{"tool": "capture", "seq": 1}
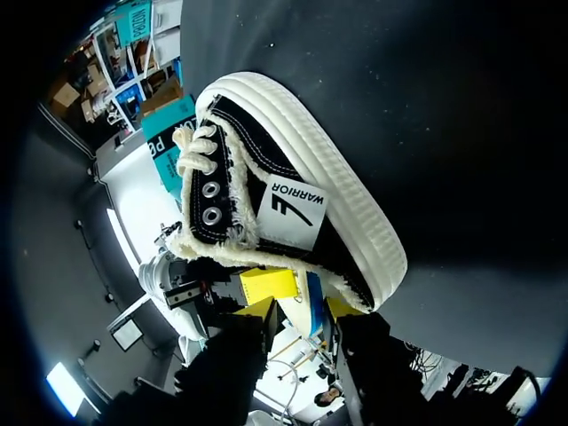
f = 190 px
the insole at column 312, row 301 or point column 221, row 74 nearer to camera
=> The closer one is the insole at column 312, row 301.
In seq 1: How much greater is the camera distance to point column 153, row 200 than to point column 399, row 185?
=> Around 2070 millimetres deeper.
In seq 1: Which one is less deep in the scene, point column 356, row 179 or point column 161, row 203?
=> Point column 356, row 179 is nearer the lens.
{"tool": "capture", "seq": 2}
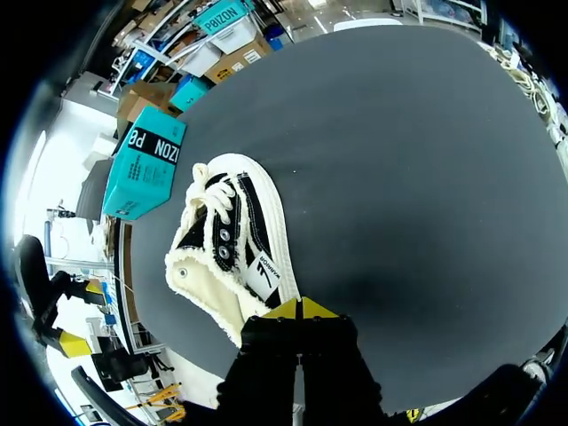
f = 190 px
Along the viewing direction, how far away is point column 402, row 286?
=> Somewhere near 156 millimetres.
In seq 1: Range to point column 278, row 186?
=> It's roughly 104 millimetres from the lens.
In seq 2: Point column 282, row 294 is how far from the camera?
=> 179 millimetres.
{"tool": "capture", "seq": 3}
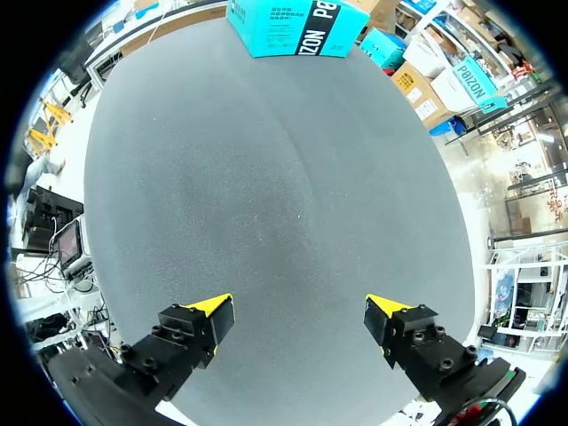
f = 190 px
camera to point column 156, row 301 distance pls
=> It's 168 millimetres away.
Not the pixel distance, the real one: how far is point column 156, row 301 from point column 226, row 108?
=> Around 276 millimetres, point to point.
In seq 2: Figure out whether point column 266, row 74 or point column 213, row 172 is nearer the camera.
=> point column 213, row 172
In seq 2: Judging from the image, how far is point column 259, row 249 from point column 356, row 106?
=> About 215 millimetres, straight-line.
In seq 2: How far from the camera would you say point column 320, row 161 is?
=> I'd estimate 212 millimetres.
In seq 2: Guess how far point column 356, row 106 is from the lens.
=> I'd estimate 201 millimetres.
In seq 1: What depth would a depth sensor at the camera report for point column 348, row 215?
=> Close to 111 millimetres.
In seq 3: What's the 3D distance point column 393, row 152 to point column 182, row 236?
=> I'd say 346 millimetres.
